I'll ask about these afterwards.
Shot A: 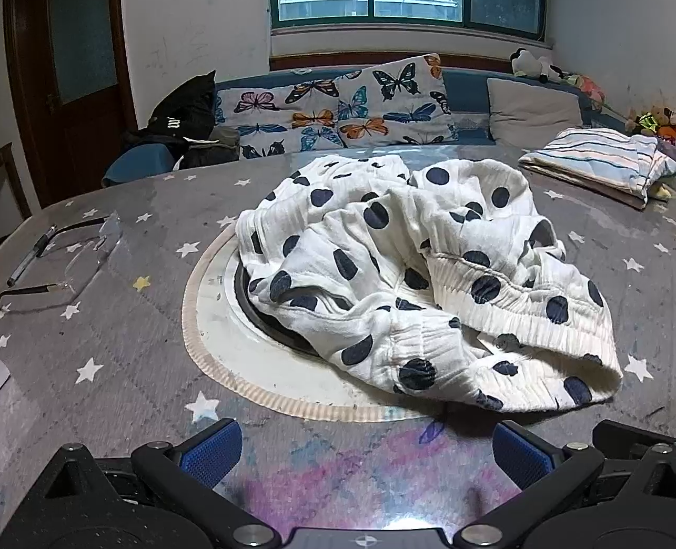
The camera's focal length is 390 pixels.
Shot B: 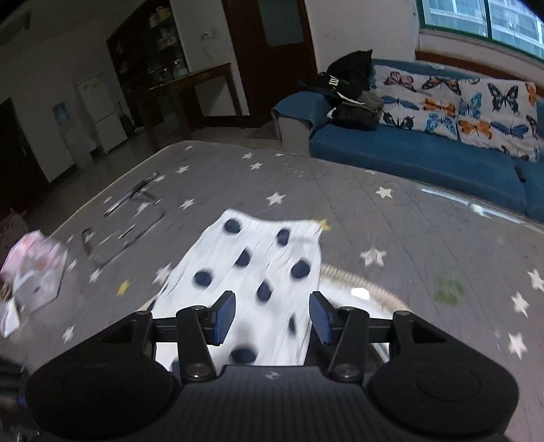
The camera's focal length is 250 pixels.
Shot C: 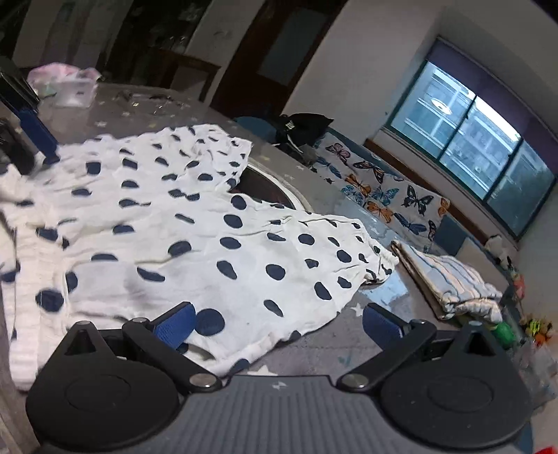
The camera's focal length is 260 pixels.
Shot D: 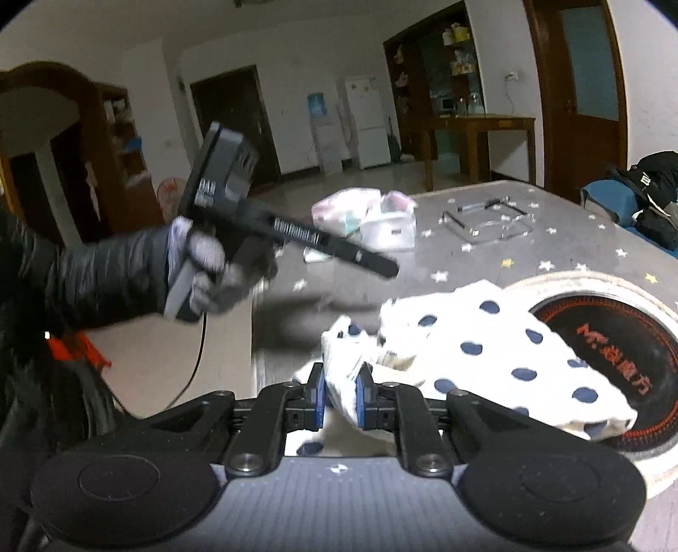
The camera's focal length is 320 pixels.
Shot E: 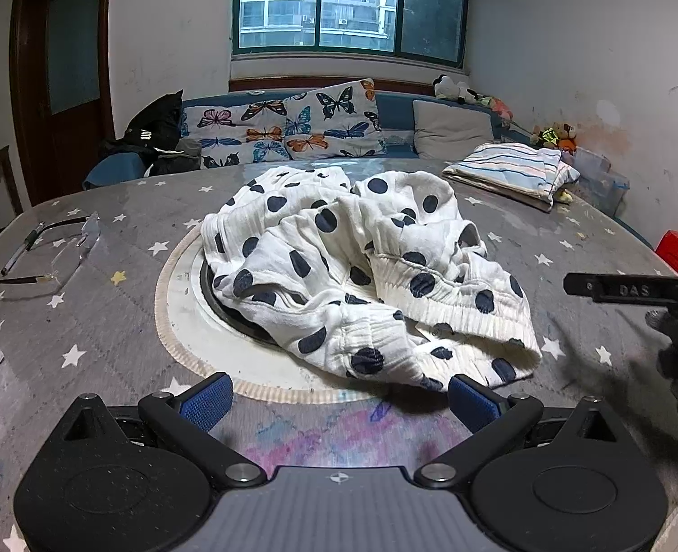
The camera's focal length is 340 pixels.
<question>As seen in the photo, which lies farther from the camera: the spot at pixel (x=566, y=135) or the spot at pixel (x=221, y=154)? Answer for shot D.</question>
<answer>The spot at pixel (x=566, y=135) sits farther back.</answer>
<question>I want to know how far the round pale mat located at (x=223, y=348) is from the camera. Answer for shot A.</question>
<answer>About 24.3 centimetres.</answer>
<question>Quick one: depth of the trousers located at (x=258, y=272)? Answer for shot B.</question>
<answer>Roughly 24.4 centimetres from the viewpoint.</answer>
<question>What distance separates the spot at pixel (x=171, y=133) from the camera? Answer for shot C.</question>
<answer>It's 38.4 centimetres away.</answer>
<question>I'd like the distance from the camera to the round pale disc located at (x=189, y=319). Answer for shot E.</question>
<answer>Approximately 23.9 centimetres.</answer>
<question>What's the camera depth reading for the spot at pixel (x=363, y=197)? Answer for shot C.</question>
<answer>The depth is 178.0 centimetres.</answer>
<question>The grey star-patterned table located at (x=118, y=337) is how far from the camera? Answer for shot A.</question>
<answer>Looks like 25.6 centimetres.</answer>
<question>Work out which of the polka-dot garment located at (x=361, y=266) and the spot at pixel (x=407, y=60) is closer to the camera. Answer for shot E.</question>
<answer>The polka-dot garment located at (x=361, y=266) is nearer.</answer>
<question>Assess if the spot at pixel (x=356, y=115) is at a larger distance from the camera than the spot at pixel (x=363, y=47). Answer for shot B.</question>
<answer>No.</answer>
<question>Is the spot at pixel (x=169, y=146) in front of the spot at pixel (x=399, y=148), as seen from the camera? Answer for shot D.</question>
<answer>Yes.</answer>
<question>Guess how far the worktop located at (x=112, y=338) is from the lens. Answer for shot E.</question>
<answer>Roughly 21.2 centimetres.</answer>
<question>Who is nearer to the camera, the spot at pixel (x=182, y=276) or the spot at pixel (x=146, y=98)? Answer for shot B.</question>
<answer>Closer: the spot at pixel (x=182, y=276)</answer>
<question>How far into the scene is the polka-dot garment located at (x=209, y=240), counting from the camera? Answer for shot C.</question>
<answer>22.1 centimetres from the camera.</answer>
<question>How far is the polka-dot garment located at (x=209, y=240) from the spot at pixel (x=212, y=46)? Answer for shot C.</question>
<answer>About 310.9 centimetres apart.</answer>
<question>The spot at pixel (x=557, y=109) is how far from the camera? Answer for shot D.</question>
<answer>That's 178.0 centimetres.</answer>
